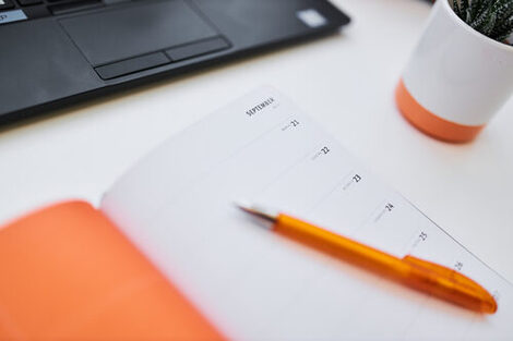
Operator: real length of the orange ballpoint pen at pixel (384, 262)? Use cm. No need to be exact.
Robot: 13
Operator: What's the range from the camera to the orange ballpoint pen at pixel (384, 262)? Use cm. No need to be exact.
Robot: 34
